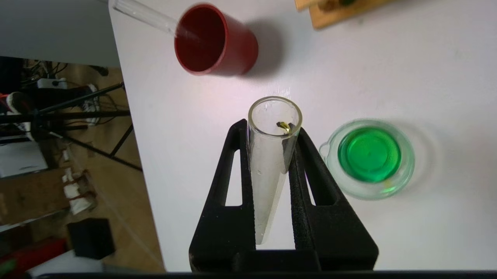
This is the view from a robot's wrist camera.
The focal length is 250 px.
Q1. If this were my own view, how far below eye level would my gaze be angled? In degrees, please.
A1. 60°

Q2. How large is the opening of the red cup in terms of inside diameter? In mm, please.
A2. 76 millimetres

